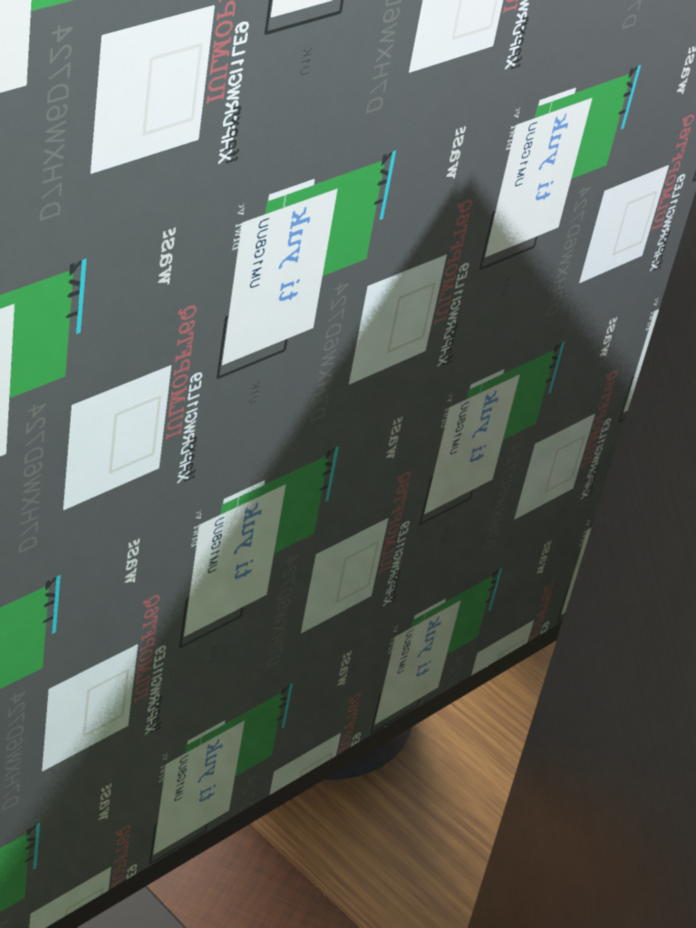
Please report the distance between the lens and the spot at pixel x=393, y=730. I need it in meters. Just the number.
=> 0.696
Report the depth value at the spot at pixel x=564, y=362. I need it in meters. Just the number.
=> 0.627
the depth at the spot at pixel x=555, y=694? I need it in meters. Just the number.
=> 0.562
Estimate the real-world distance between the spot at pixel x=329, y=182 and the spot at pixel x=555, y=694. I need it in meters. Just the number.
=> 0.168
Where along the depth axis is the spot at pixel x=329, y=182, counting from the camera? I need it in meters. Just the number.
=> 0.488
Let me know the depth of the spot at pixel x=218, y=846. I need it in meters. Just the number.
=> 0.805
